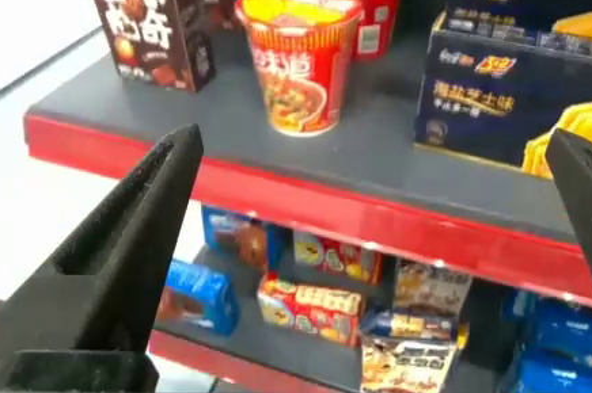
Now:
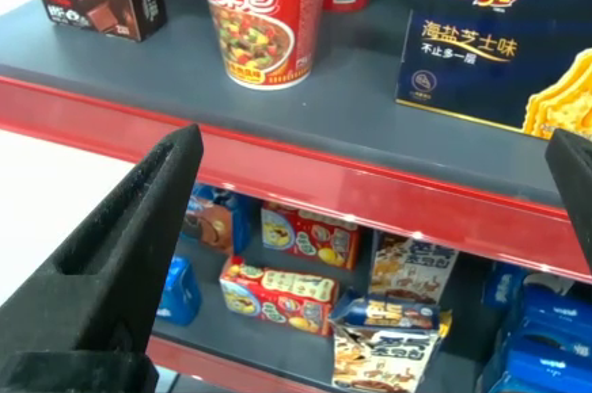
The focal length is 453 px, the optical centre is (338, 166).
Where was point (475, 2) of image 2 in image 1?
[478, 67]
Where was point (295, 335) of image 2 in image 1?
[326, 345]
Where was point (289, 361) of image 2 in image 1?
[321, 369]
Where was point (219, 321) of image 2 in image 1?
[256, 332]
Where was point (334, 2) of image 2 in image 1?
[359, 51]
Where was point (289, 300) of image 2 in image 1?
[321, 313]
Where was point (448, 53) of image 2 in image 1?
[456, 107]
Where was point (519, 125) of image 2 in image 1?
[519, 165]
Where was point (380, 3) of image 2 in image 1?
[400, 48]
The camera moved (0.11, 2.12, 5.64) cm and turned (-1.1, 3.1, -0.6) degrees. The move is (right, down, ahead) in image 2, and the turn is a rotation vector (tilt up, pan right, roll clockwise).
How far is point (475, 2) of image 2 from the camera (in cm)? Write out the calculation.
Match in image 1: (478, 67)
Lens distortion: small
With the camera's turn undone = (478, 67) rotated by (1.1, -3.1, 0.6) degrees = (453, 61)
Parallax in y = 61 - 2 = 59 px
Pixels from centre = 61 - 166 = -105 px
Depth = (focal length * move down - pixels from centre * move ahead) / parallax = (453 * 2.12 - (-105) * 5.64) / 59 = (960.36 - (-592.2)) / 59 = 1552.56 / 59 = 26.3 cm
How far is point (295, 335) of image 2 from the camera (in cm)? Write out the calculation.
Match in image 1: (326, 345)
Lens distortion: small
With the camera's turn undone = (326, 345) rotated by (1.1, -3.1, 0.6) degrees = (300, 335)
Parallax in x = 300 - 295 = 5 px, too small to triangulate
Estimated depth ≈ 60.3 cm
